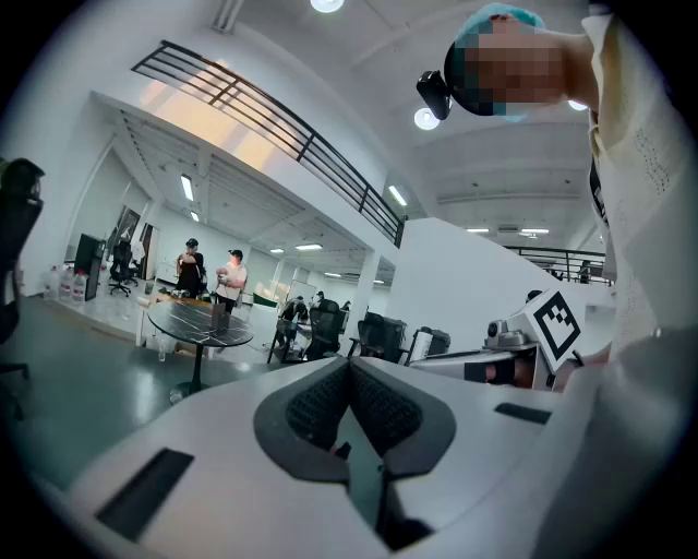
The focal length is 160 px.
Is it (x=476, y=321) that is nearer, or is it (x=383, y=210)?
(x=476, y=321)

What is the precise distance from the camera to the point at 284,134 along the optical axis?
2108 millimetres

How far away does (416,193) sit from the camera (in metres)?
4.74

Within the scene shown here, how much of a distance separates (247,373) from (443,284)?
392.2cm

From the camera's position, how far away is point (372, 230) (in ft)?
11.32

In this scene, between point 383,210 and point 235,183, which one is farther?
point 383,210

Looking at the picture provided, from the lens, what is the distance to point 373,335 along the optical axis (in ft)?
7.92

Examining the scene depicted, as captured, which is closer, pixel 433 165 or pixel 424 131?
pixel 424 131

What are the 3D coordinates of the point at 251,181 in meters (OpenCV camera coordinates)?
(-1.753, -1.756, 2.518)

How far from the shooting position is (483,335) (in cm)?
262.7

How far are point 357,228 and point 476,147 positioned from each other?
4002 mm

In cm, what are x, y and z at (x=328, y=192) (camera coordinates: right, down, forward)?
(-31.5, -142.9, 257.7)

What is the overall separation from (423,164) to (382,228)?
274.8 cm

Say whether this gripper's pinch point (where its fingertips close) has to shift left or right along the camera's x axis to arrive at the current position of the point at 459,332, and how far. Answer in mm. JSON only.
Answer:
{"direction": "right", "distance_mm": 2268}

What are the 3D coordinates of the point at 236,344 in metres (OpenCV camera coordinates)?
(-0.711, 0.424, 0.898)

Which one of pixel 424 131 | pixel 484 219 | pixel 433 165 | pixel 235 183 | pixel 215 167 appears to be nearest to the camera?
pixel 215 167

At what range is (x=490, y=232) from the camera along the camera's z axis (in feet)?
20.28

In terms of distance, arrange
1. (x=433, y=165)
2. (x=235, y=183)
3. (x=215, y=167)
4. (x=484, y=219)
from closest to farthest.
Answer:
(x=215, y=167)
(x=235, y=183)
(x=433, y=165)
(x=484, y=219)

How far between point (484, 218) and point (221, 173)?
28.546 ft

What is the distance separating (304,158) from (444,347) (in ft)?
12.75

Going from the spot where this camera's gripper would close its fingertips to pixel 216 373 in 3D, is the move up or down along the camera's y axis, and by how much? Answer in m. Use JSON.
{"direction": "down", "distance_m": 1.041}

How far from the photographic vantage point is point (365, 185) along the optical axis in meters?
3.39

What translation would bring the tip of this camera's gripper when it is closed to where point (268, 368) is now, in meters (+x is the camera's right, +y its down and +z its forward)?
(-1.139, 1.247, 1.964)

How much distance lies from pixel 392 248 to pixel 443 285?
4.957ft

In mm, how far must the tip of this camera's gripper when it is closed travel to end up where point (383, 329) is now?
2618

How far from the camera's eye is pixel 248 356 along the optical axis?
2657 millimetres

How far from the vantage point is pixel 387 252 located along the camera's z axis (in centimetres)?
392.7
